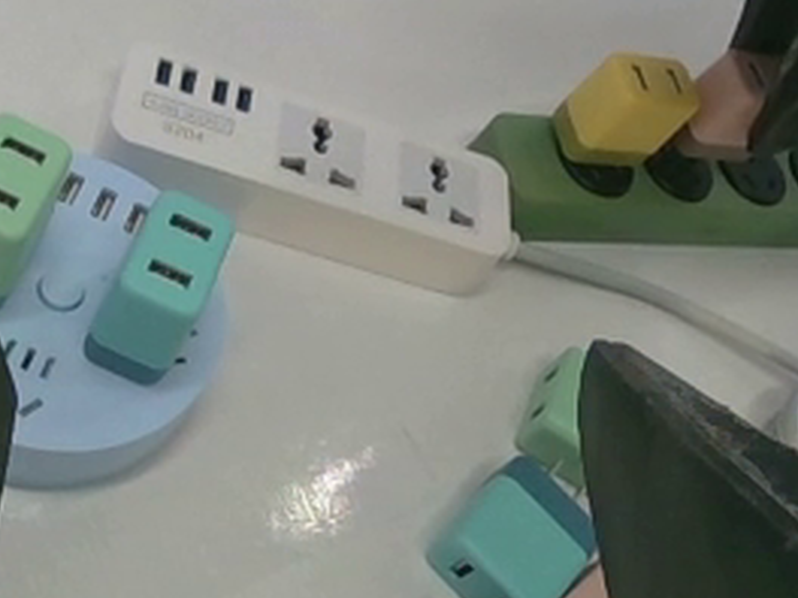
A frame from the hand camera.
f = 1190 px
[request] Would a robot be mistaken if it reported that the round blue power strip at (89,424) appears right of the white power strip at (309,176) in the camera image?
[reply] yes
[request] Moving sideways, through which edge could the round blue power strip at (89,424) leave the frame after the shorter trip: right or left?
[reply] left
